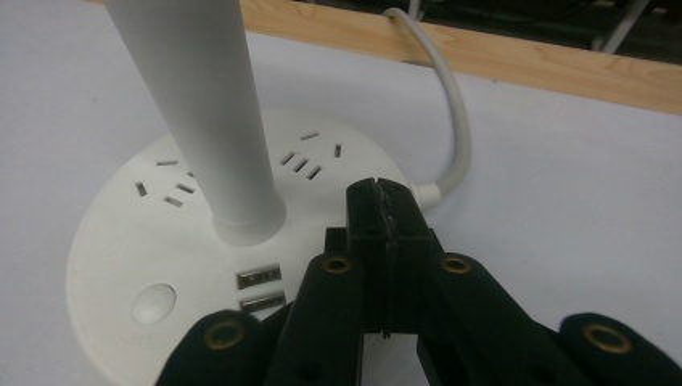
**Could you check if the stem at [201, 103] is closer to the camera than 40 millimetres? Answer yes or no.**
no

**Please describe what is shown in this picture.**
A black gripper is positioned over a round white power strip with sockets, USB ports, a button and an upright column, which rests on a pale surface with a cable running behind it.

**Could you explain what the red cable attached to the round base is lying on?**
The cable is not red but white or light grey, and it lies on the pale surface and its wooden edge.

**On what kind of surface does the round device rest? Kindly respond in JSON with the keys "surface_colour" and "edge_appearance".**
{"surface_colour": "pale white or light grey", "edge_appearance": "light wood-coloured strip"}

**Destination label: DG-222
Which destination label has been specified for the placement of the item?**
Label DG-222

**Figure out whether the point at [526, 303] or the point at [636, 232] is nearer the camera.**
the point at [526, 303]

